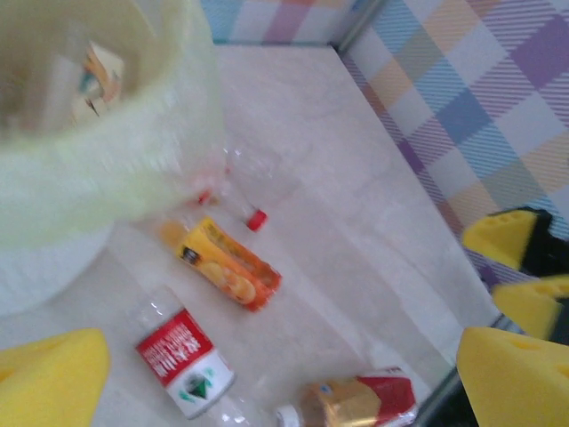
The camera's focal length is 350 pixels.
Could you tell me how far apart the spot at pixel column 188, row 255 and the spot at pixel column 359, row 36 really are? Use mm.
739 millimeters
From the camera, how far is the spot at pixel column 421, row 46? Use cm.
76.7 centimeters
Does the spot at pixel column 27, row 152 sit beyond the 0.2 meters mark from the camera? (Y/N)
N
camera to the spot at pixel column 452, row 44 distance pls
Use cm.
72.0 centimeters
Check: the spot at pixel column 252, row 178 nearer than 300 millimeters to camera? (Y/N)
N
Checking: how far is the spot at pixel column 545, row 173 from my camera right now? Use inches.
26.0 inches
